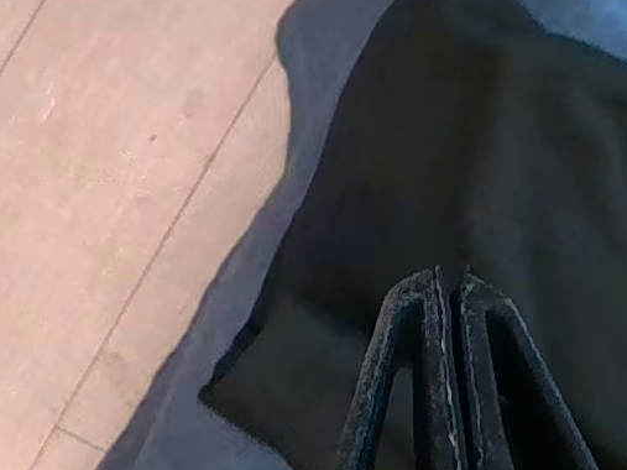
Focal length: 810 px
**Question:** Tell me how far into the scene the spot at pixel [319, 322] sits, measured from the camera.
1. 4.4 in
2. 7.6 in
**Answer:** 2.

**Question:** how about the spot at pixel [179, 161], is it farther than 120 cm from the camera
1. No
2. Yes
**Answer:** 1.

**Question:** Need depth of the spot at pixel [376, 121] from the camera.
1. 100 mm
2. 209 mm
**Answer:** 2.

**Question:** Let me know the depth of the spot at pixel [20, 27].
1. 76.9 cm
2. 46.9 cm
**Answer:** 1.

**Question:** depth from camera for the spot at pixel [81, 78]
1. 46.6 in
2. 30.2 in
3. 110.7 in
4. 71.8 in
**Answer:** 2.

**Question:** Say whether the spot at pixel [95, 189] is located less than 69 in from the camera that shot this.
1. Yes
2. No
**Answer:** 1.

